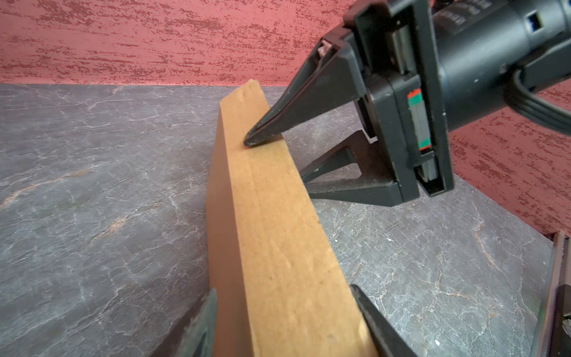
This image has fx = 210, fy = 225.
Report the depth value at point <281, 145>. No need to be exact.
Approximately 5 in
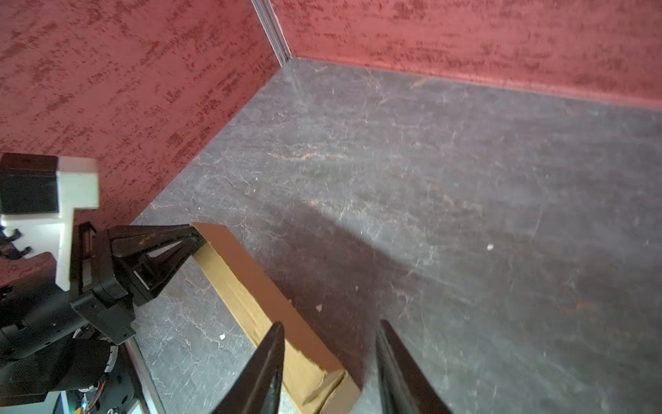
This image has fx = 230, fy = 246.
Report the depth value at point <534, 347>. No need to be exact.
Approximately 10 in
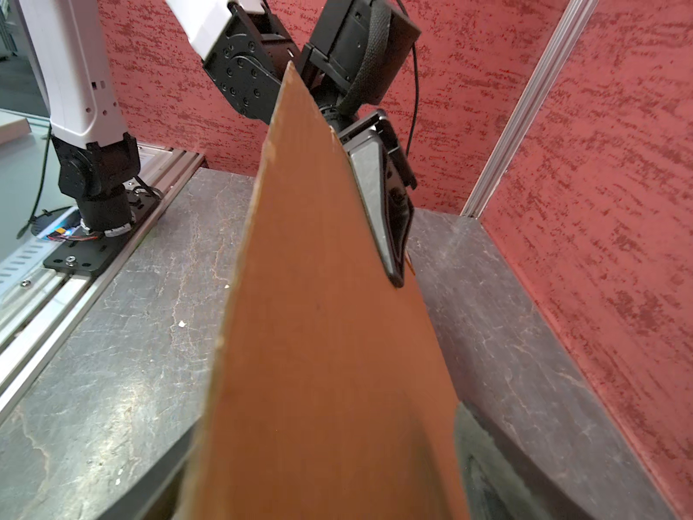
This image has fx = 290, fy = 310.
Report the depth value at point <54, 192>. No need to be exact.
Approximately 19 in
